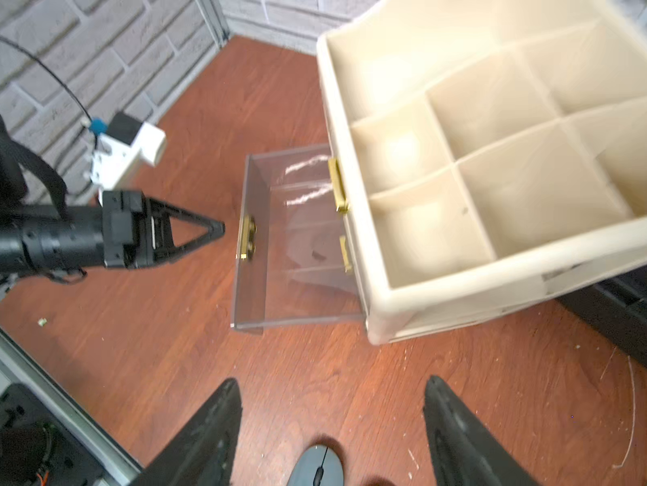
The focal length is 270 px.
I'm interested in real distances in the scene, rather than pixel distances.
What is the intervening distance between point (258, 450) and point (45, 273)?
28.1 centimetres

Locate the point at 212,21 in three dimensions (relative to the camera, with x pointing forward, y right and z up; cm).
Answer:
(66.7, -26.7, 49.9)

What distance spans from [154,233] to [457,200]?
0.270 meters

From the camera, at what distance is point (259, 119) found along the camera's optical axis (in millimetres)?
536

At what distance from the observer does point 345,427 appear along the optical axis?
333 mm

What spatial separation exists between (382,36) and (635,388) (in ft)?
1.487

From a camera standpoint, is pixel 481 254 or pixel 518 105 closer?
pixel 481 254

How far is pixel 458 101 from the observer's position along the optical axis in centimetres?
16.7

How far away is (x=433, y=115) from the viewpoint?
0.160 m

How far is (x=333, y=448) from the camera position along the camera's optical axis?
1.074ft

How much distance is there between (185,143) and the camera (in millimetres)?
537

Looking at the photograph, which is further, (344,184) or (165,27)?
(165,27)

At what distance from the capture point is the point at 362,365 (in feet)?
1.163

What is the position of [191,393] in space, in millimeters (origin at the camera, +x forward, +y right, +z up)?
(374, -175, -186)

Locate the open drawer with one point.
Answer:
(252, 270)

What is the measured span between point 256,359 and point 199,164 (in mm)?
343

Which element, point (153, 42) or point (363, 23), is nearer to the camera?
point (363, 23)

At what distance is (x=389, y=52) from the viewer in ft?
0.643
